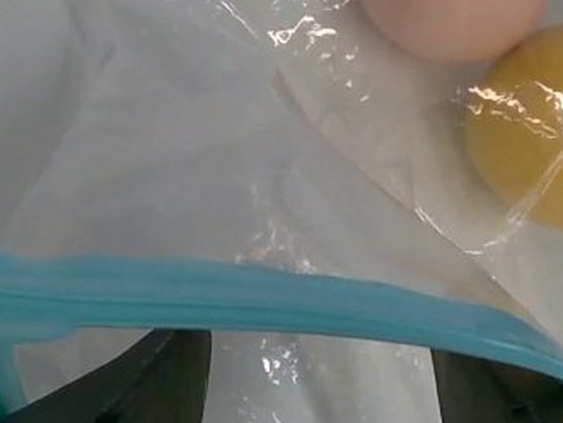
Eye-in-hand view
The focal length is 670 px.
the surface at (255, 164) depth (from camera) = 0.179 m
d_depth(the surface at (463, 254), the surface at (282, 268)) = 0.041 m
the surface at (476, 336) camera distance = 0.118 m
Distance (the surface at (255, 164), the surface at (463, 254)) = 0.084 m
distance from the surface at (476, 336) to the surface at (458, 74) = 0.118 m
